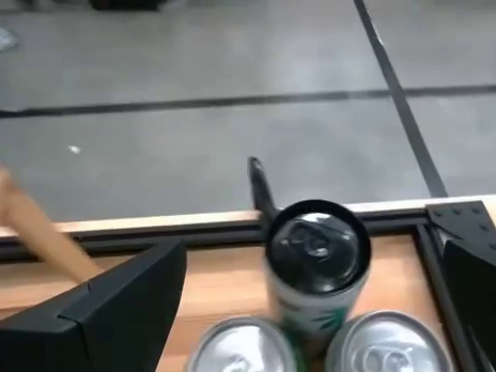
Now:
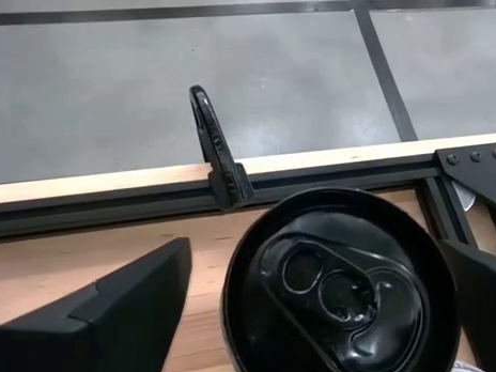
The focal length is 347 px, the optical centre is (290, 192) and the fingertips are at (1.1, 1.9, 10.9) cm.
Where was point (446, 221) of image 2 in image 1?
[432, 258]
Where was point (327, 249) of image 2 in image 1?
[312, 225]
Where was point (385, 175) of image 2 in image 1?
[386, 222]
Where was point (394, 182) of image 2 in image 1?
[393, 227]
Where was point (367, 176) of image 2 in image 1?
[373, 222]
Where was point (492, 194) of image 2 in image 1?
[469, 238]
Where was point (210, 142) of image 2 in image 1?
[259, 194]
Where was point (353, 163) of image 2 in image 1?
[365, 212]
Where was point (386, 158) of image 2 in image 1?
[389, 210]
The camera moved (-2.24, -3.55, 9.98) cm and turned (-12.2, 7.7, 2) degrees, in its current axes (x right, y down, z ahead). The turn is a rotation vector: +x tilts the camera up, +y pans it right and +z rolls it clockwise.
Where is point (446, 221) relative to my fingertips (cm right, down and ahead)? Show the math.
Same point in image 1: (432, 258)
Lens distortion: small
Corrected for the turn = (432, 258) rotated by (12.2, -7.7, -2) degrees = (379, 178)
Shift in x = 379 - 446 = -67 px
Pixels from centre = 379 - 290 = 89 px
Depth = (focal length × move right - pixels from centre × move ahead) / shift = (347 × (-2.24) - 89 × 9.98) / (-67) = (-777.28 - 888.22) / (-67) = -1665.5 / (-67) = 24.9 cm
Right of the camera = (x - centre x) × depth / focal length = (446 - 290) × 24.9 / 347 = 11.2 cm
Down from the camera = (y - centre y) × depth / focal length = (221 - 192) × 24.9 / 347 = 2.1 cm
Offset = (right, down, depth) - fingertips = (11.2, 2.1, 24.9) - (1.1, 1.9, 10.9) = (10.1, 0.2, 14.0) cm
Would closing now pinch that exact spot? no
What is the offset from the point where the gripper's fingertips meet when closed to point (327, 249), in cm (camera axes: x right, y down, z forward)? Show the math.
Same point in image 1: (312, 225)
Lens distortion: small
Corrected for the turn = (312, 225) rotated by (12.2, -7.7, -2) degrees = (265, 151)
Shift in y = 151 - 249 = -98 px
Pixels from centre = 151 - 192 = -41 px
Depth = (focal length × move down - pixels from centre × move ahead) / shift = (347 × (-3.55) - (-41) × 9.98) / (-98) = (-1231.85 - (-409.18)) / (-98) = -822.67 / (-98) = 8.4 cm
Right of the camera = (x - centre x) × depth / focal length = (327 - 290) × 8.4 / 347 = 0.9 cm
Down from the camera = (y - centre y) × depth / focal length = (249 - 192) × 8.4 / 347 = 1.4 cm
Offset = (right, down, depth) - fingertips = (0.9, 1.4, 8.4) - (1.1, 1.9, 10.9) = (-0.2, -0.5, -2.5) cm
Would closing now pinch that exact spot? maybe
